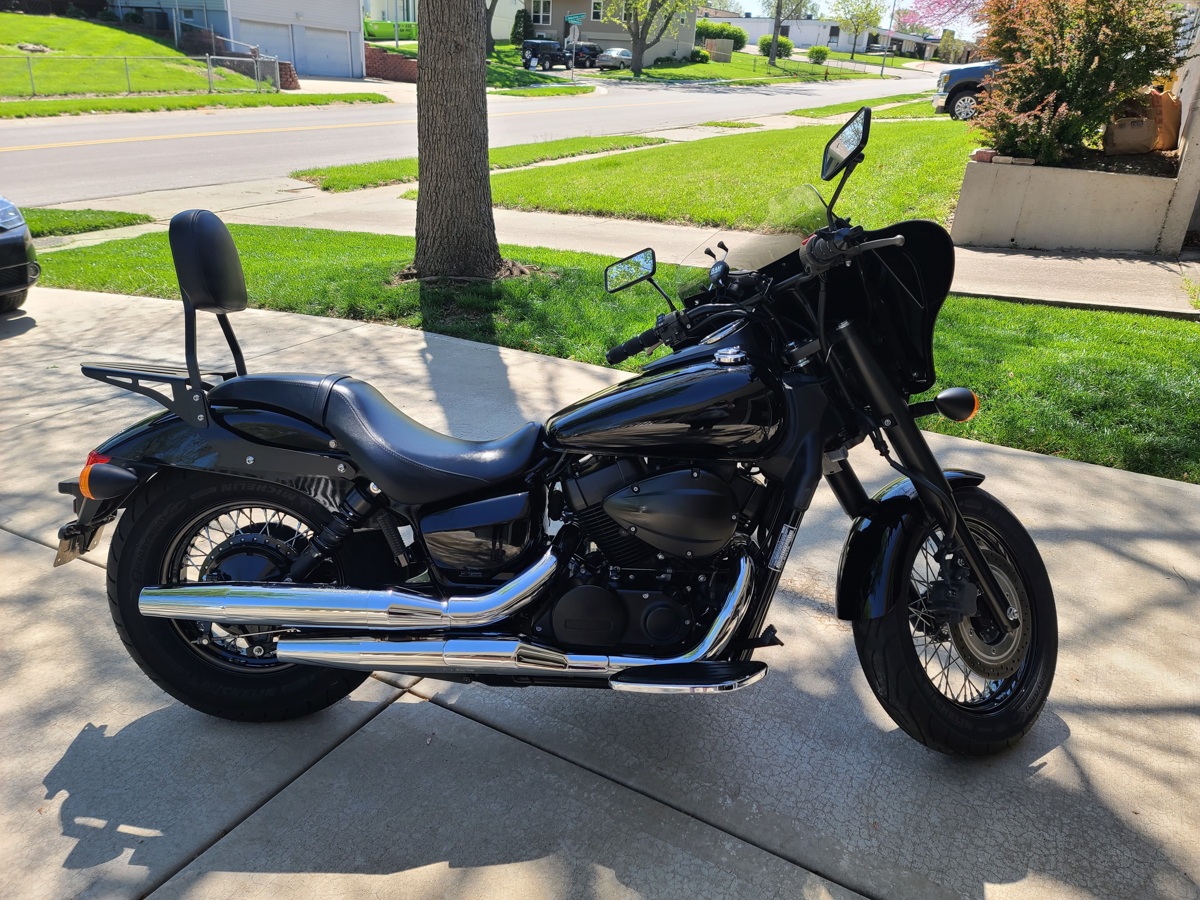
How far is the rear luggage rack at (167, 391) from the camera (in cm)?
189.7
